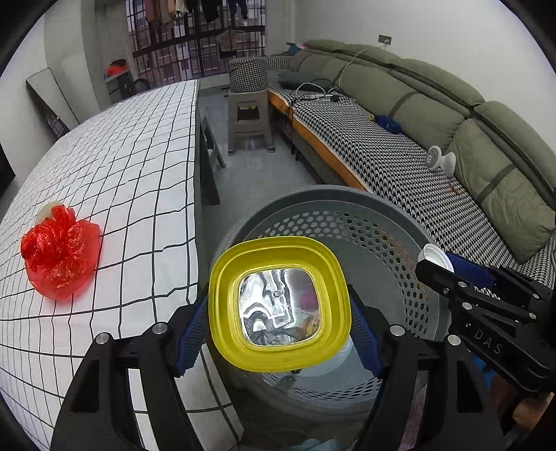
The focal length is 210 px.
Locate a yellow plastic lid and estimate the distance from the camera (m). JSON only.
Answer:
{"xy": [280, 305], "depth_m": 0.116}

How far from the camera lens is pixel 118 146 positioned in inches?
12.95

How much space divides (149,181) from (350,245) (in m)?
0.310

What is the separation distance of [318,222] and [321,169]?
910 millimetres

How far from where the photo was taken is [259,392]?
0.126 meters

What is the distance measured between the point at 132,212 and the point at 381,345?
265 mm

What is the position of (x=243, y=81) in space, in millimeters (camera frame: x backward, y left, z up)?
(-1182, 239, 1038)

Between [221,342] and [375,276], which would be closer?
[221,342]

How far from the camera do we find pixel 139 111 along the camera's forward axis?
479 millimetres

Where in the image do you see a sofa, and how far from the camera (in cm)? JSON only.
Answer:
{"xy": [400, 146], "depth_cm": 88.9}

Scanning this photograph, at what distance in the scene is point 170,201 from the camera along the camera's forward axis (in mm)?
217

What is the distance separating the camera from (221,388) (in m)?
0.107

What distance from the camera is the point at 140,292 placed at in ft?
0.496

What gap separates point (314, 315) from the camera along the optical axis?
0.111 meters

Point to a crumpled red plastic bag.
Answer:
(59, 257)

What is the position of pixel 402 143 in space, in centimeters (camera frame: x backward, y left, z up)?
(-91.1, -65.1, 46.5)

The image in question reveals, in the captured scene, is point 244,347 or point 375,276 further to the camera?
point 375,276

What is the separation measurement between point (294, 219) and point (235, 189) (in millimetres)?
1127

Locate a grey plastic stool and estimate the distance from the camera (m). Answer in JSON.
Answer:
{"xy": [248, 118], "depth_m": 1.472}

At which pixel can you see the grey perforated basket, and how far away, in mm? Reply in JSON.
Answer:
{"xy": [389, 222], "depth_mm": 259}

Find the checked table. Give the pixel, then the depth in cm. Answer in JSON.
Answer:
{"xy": [139, 167], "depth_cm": 26.9}

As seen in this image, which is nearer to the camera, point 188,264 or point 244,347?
point 244,347

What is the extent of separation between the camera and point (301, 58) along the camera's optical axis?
75.17 inches
